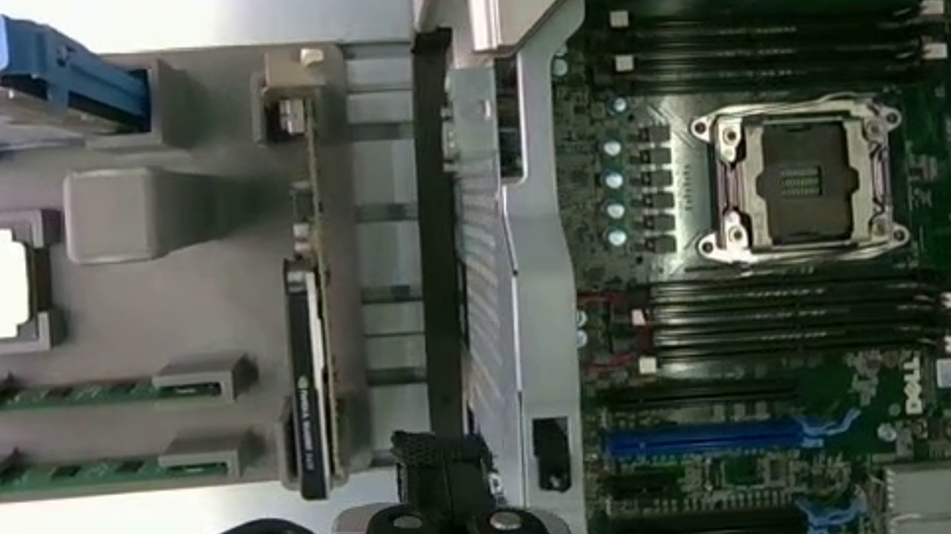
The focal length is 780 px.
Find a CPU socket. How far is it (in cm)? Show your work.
Position in the image: (804, 194)
Edge pixels: (716, 184), (889, 175)
Size in the image = sqrt((889 - 716)**2 + (184 - 175)**2) = 173 px
True size ~ 8.3 cm
Depth = focal length * true size / size in the image = 780 * 8.3 / 173 = 37.4 cm
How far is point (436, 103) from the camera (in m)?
0.36
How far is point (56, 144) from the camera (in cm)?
35.7
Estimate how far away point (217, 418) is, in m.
0.36
